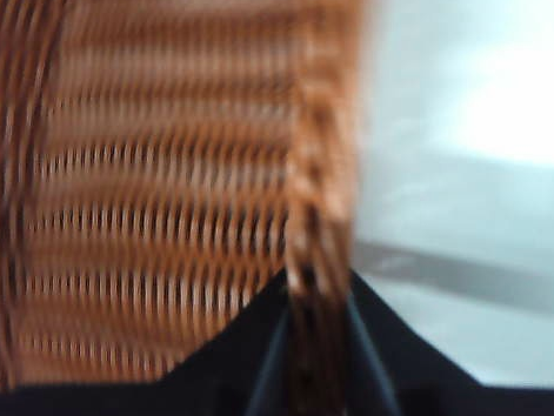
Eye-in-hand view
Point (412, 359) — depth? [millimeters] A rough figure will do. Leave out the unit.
88
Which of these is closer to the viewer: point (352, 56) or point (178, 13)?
point (352, 56)
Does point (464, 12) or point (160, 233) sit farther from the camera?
point (160, 233)
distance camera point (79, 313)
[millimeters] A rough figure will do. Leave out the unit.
222
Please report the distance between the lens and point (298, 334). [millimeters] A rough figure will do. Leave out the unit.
111
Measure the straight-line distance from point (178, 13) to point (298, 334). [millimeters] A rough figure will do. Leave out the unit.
148
